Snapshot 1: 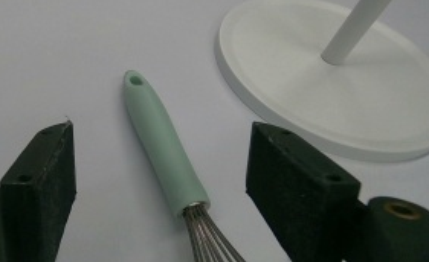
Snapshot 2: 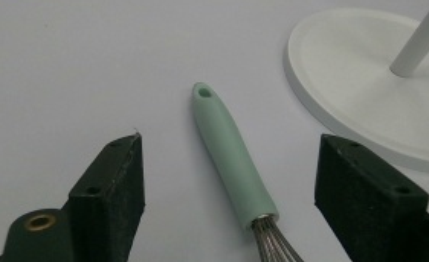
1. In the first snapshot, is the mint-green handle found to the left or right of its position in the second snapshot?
Left
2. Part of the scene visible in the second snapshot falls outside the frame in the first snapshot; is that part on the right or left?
Left
